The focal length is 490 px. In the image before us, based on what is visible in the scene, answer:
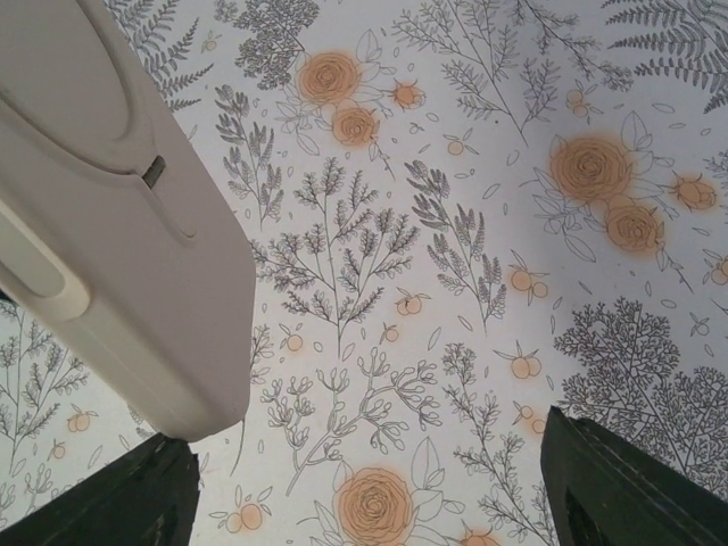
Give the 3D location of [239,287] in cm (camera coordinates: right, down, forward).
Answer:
(-3.4, 0.4, 13.3)

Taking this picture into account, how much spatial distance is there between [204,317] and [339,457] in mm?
177

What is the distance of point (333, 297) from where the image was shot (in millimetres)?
280

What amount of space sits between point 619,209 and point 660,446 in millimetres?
125

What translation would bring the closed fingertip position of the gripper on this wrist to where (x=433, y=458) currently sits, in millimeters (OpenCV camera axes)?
(33, 61, 154)

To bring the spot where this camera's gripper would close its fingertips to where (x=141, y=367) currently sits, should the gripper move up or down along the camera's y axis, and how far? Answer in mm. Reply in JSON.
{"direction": "up", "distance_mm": 19}

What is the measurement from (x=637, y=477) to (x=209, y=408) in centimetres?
7.2

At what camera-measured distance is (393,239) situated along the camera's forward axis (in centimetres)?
28.4

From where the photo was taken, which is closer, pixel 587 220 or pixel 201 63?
pixel 587 220

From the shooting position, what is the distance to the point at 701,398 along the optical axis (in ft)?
0.78

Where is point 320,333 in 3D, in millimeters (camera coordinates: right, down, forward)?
(-25, 34, 276)

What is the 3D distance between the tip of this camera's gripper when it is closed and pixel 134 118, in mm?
87

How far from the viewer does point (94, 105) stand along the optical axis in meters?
0.09

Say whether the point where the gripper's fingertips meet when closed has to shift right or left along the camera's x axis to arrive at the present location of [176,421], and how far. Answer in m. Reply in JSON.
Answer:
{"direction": "left", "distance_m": 0.038}

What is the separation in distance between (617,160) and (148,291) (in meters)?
0.27

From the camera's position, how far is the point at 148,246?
93mm

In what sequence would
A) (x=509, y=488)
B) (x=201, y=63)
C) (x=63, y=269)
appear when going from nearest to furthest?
(x=63, y=269)
(x=509, y=488)
(x=201, y=63)

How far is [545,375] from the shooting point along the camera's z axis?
0.25m

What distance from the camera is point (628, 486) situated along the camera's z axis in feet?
0.22

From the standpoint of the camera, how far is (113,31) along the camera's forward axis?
4.38 inches

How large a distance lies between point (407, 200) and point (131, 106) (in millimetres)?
197

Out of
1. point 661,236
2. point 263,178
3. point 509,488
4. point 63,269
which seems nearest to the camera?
point 63,269

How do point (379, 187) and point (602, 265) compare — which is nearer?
point (602, 265)

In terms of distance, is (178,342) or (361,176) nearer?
(178,342)

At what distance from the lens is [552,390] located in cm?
24.9

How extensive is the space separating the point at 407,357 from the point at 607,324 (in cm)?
10.7

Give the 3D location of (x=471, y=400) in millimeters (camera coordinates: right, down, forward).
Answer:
(56, 67, 254)
